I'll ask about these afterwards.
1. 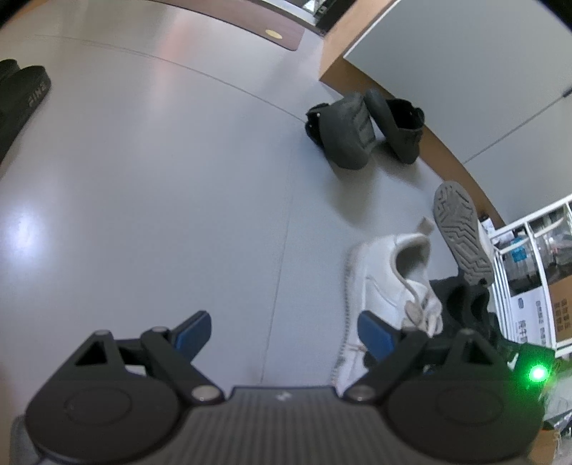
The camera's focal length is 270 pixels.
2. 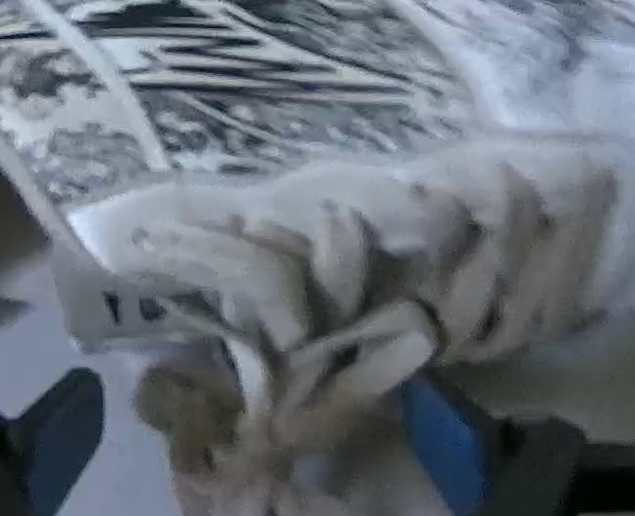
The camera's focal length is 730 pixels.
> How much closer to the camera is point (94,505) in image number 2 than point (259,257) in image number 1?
10.8 cm.
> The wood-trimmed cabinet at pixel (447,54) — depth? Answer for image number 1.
~38.4 cm.
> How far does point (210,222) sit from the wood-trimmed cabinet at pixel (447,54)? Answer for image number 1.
~62.7 cm.
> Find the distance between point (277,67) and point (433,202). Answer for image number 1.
~48.5 cm.
